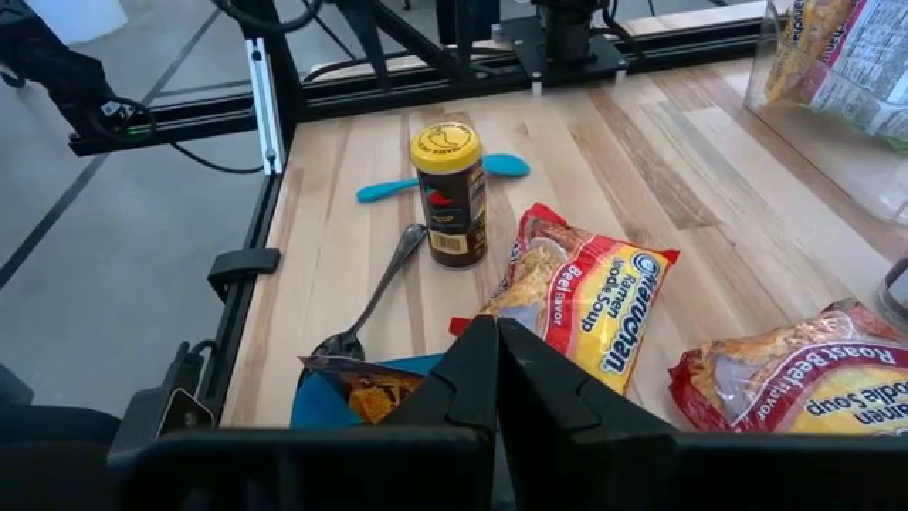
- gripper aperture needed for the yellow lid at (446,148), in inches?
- about 1.9in
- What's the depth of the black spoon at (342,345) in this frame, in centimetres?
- about 31.6cm
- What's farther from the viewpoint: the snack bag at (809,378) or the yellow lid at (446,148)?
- the yellow lid
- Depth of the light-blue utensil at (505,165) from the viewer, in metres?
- about 0.463m
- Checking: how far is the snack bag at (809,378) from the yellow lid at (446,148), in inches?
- about 9.7in
